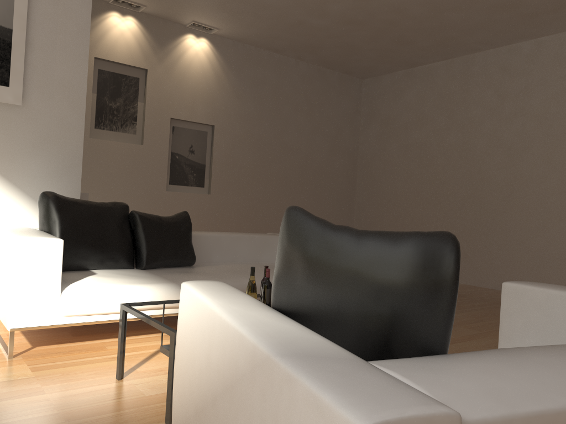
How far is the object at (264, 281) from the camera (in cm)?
293.5
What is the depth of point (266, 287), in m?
2.800
